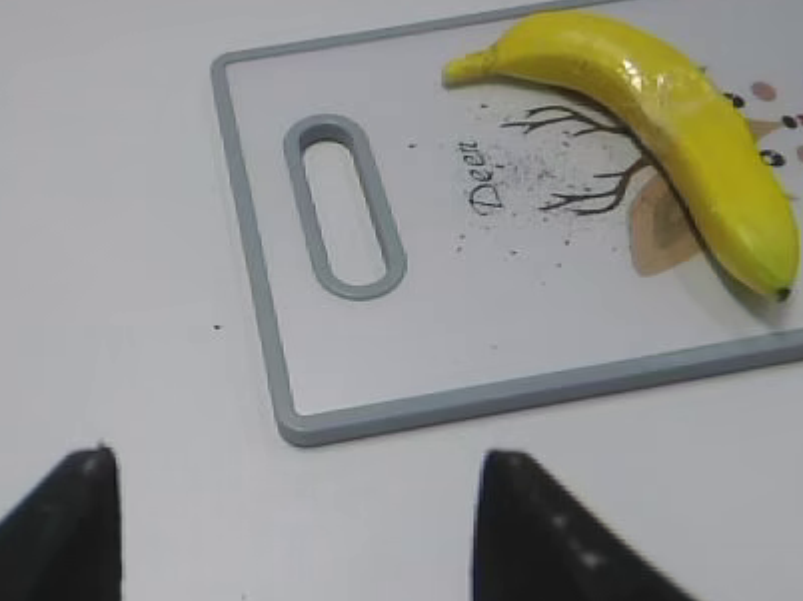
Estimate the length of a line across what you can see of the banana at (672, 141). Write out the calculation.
True size ≈ 15.9 cm
Edges: (507, 32), (796, 224)
Apparent size = sqrt((796 - 507)^2 + (224 - 32)^2) = 347 px
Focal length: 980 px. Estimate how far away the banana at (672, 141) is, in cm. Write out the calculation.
Distance = focal length * true size / apparent size = 980 * 15.9 / 347 = 44.9 cm
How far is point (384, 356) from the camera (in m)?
0.389
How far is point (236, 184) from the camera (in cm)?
45.1
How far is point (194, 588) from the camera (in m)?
0.341
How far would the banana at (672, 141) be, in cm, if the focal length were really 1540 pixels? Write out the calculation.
Distance = focal length * true size / apparent size = 1540 * 15.9 / 347 = 70.6 cm
